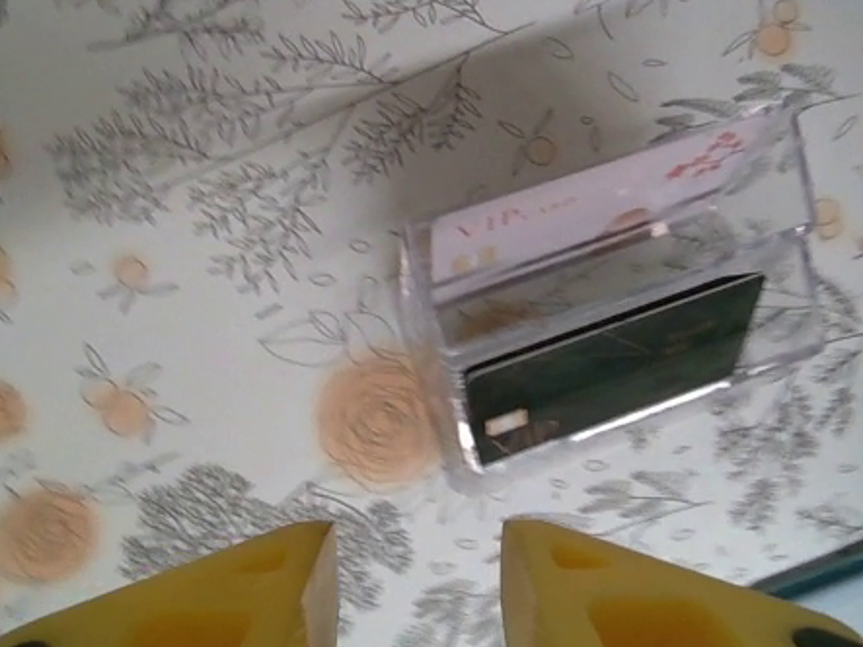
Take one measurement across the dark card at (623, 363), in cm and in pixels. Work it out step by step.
Actual size ≈ 8.3 cm
Edge pixels: (470, 419), (750, 318)
Size in the image = √((750 − 470)² + (419 − 318)²) = 298 px
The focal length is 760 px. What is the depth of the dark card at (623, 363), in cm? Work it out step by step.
Distance from the camera = focal length × actual size ÷ size in the image = 760 × 8.3 ÷ 298 = 21.2 cm
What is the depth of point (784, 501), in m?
0.248
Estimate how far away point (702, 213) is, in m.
0.247
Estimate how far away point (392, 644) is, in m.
0.234
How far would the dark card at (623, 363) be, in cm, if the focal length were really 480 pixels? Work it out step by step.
Distance from the camera = focal length × actual size ÷ size in the image = 480 × 8.3 ÷ 298 = 13.4 cm
